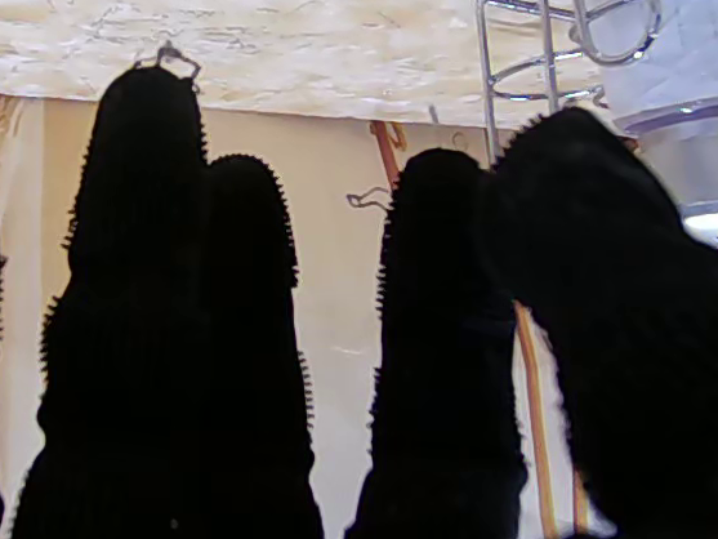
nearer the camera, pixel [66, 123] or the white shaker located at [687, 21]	the white shaker located at [687, 21]
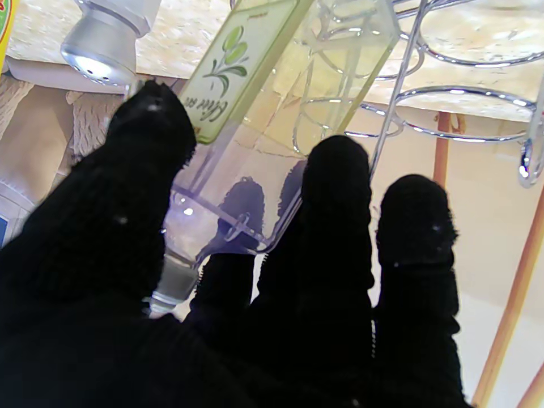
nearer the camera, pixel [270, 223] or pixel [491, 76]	pixel [270, 223]
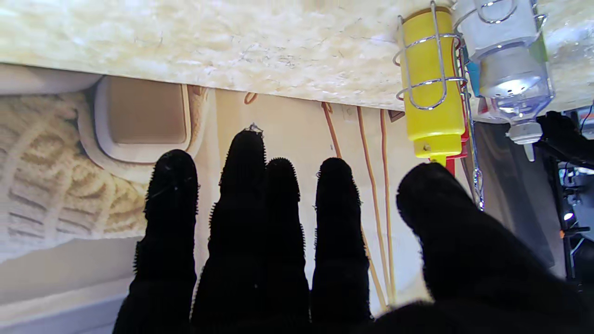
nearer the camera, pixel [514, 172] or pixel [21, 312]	pixel [21, 312]
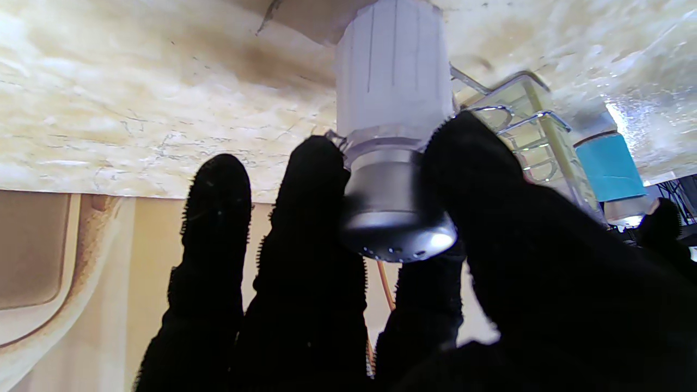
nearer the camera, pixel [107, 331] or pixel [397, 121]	pixel [397, 121]
